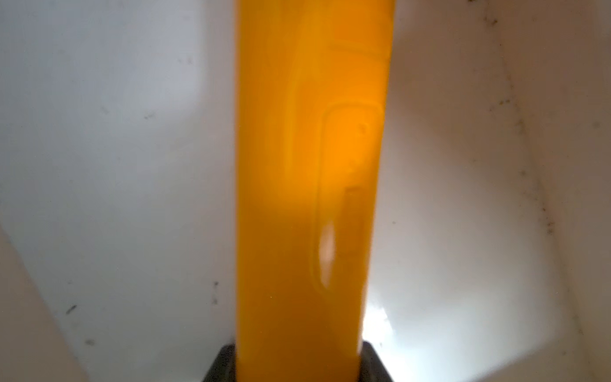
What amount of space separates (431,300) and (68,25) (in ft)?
0.478

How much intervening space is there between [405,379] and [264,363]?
7.6cm

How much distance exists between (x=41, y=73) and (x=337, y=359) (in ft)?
0.361

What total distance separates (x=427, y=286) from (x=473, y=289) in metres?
0.018

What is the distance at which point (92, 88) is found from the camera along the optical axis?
8.6 centimetres

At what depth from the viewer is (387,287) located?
0.361 ft

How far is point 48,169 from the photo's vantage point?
0.284 ft

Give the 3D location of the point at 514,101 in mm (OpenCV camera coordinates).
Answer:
(67, -27, 99)

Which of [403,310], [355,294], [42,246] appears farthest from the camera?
[403,310]

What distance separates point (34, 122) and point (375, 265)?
11.7cm

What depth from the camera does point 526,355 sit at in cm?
11.7

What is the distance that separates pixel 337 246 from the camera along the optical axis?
63mm

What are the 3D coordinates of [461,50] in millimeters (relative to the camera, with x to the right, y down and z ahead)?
(49, -41, 95)

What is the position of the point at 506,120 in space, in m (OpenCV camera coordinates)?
(0.066, -0.022, 0.100)

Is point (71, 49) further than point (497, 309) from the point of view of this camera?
No

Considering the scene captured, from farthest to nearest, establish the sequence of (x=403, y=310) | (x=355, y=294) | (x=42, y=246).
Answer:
(x=403, y=310)
(x=42, y=246)
(x=355, y=294)

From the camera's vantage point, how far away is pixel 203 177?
0.094 metres

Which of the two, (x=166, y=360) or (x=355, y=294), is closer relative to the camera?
(x=355, y=294)

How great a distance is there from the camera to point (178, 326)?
0.329 feet

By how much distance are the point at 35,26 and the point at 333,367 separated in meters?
0.118

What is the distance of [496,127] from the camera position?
0.101 m

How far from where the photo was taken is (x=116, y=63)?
3.38 inches

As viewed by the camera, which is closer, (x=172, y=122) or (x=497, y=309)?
(x=172, y=122)
